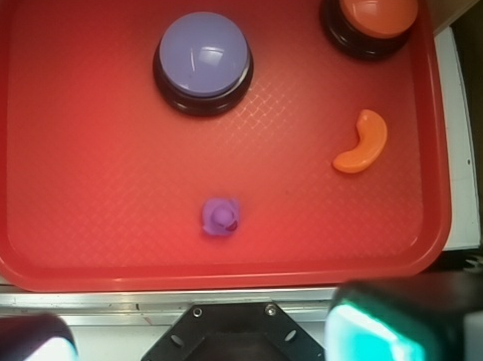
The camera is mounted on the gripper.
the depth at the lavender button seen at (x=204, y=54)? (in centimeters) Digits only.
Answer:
25.9
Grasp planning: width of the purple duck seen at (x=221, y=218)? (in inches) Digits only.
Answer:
1.2
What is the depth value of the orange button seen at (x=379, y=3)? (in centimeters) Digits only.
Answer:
26.3
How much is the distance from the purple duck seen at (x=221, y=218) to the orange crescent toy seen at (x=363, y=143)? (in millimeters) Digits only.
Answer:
139
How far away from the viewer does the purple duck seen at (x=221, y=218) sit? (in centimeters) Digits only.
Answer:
27.0
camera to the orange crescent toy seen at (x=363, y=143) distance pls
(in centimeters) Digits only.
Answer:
28.1
